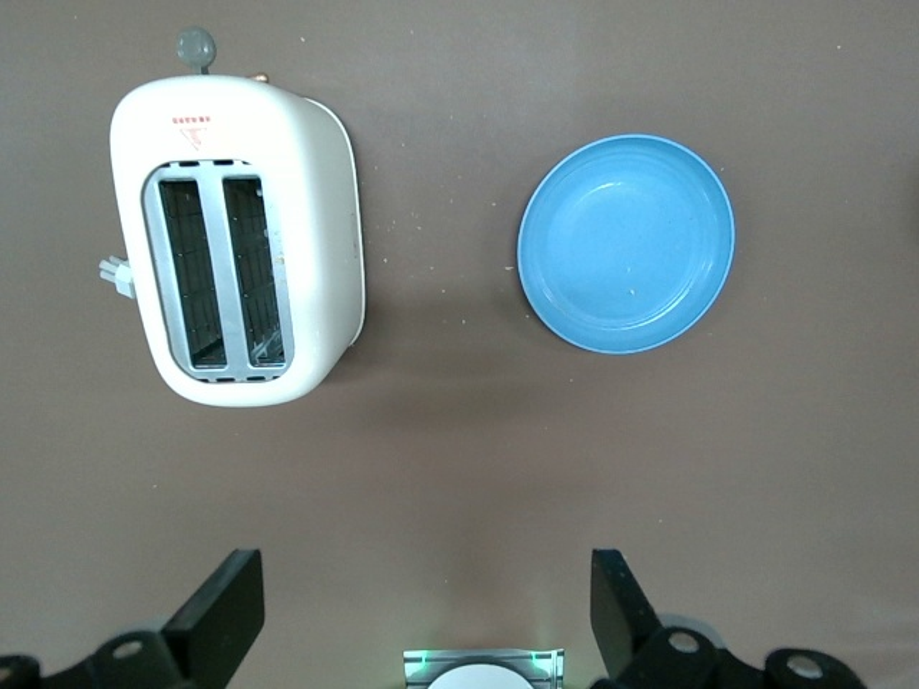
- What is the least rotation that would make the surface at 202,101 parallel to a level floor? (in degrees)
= 14
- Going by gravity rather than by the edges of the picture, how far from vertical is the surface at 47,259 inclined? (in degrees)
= 90
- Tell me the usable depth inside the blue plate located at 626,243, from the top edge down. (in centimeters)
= 1.8
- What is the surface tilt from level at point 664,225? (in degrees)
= 2
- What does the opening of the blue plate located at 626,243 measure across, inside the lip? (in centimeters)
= 18.9
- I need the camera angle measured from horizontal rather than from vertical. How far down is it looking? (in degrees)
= 73
